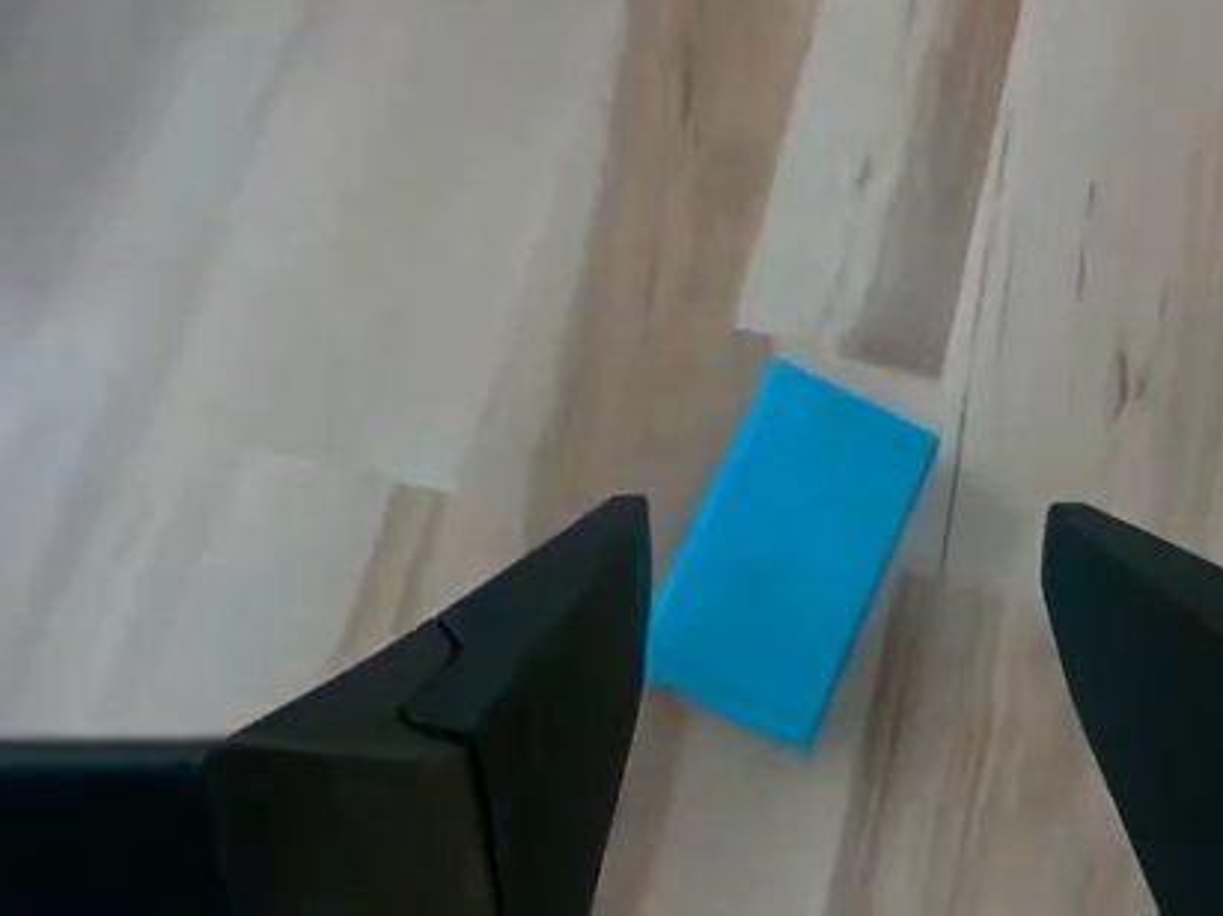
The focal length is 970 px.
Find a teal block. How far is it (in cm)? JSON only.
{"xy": [793, 554], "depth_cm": 17.2}
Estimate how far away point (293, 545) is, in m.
0.182
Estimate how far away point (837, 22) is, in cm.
21.4
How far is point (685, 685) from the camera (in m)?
0.165
